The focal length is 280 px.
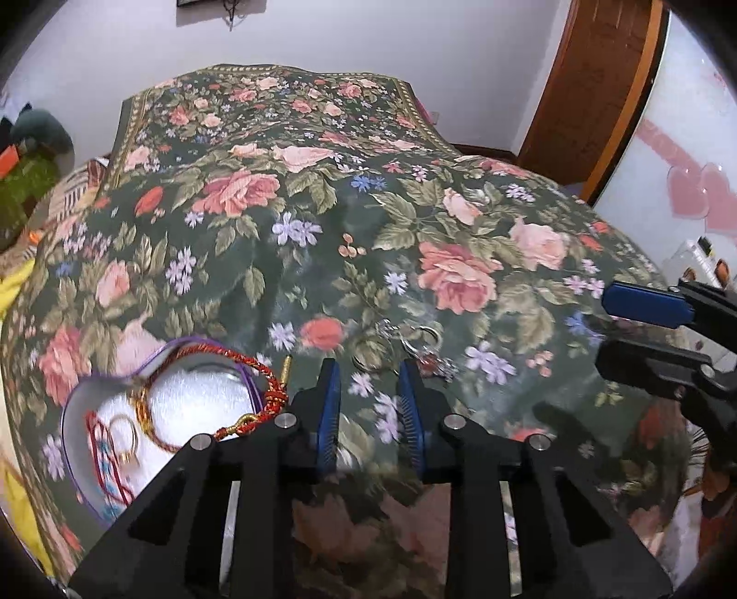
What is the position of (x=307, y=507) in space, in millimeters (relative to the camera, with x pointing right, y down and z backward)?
(-26, 87, -91)

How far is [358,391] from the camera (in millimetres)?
130

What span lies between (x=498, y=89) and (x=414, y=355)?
2092 millimetres

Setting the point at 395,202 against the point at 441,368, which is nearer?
the point at 441,368

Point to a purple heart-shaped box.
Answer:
(89,463)

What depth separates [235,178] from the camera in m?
0.178

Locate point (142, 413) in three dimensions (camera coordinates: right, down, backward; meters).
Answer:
(-0.092, 0.047, -0.080)

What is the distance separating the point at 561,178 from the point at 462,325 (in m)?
2.042

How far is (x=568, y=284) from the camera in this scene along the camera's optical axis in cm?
14.9

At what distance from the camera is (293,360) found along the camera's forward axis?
0.135 metres

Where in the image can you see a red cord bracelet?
[258, 392]

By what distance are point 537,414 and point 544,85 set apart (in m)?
2.312

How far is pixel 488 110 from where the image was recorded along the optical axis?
154.0cm

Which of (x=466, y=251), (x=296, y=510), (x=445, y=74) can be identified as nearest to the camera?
(x=296, y=510)

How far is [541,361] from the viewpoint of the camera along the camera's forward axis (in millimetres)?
135

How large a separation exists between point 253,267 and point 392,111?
25.43 inches

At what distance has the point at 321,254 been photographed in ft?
0.524

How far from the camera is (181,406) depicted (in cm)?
8.6

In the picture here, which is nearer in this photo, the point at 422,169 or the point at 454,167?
the point at 422,169
